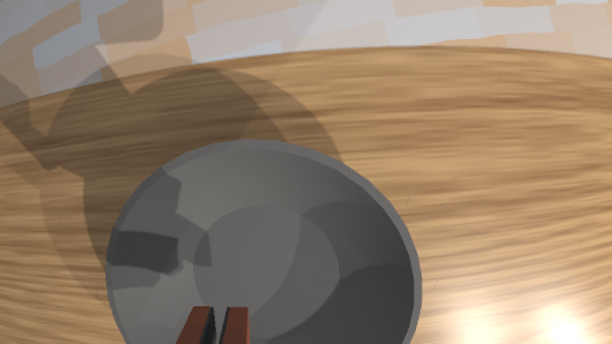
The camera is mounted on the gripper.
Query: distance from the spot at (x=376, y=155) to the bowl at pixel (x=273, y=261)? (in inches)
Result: 2.4
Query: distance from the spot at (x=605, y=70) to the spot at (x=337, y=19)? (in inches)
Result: 5.6
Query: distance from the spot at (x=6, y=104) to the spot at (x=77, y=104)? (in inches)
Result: 2.1
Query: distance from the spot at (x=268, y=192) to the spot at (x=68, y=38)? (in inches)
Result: 4.8
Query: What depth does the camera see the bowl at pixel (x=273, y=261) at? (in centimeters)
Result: 14.7
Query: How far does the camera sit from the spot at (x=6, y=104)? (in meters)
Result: 0.143
